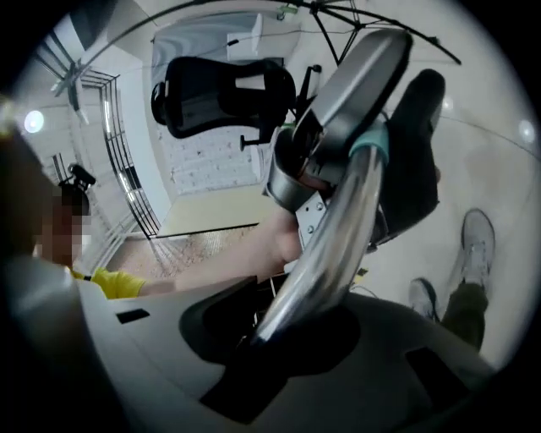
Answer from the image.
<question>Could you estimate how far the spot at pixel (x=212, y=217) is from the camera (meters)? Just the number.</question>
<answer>1.453</answer>
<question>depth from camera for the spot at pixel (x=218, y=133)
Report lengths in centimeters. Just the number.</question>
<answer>147.0</answer>
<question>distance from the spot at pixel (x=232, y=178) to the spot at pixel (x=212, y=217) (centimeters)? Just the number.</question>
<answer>75.7</answer>
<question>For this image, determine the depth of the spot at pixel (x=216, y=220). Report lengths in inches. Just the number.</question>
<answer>56.5</answer>
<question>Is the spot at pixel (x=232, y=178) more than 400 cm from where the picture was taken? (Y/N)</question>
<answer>N</answer>
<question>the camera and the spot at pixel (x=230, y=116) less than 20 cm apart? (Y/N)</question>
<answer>N</answer>
